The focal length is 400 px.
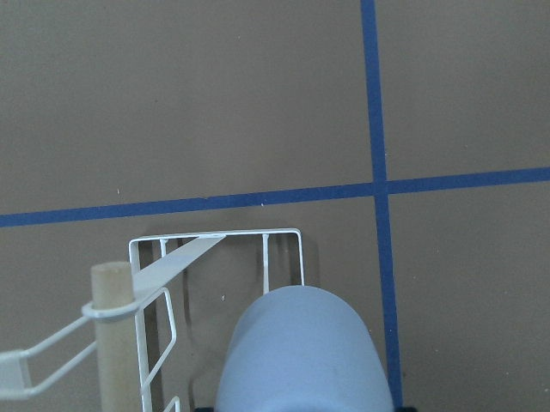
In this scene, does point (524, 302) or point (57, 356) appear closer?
point (524, 302)

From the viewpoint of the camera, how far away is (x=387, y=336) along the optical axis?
1.003ft

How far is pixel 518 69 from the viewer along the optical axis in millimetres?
283

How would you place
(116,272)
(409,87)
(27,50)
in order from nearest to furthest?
(116,272) → (409,87) → (27,50)

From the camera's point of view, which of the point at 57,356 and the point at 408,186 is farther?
the point at 57,356

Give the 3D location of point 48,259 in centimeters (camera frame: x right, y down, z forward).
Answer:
(-18.6, 4.3, 32.7)

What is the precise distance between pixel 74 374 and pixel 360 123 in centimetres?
31.0

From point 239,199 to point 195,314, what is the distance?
9.9 cm

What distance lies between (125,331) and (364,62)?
0.801ft

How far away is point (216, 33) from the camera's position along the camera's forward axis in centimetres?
30.1

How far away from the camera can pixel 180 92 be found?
307 millimetres

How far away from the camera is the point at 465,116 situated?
0.289 meters

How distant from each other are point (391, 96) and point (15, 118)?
0.296m

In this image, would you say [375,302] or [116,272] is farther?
[375,302]

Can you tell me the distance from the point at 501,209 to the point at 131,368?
269 millimetres

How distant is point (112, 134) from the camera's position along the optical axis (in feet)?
1.031

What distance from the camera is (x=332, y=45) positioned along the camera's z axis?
29.3cm

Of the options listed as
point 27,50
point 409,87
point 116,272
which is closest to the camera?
point 116,272

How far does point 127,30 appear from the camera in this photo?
1.007 feet

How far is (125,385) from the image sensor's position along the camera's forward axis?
0.143 m

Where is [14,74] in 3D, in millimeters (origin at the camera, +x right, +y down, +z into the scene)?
(-209, -107, 318)

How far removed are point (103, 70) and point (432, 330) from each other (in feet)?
1.061

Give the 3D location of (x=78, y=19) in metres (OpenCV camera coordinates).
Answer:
(-0.153, -0.147, 0.310)
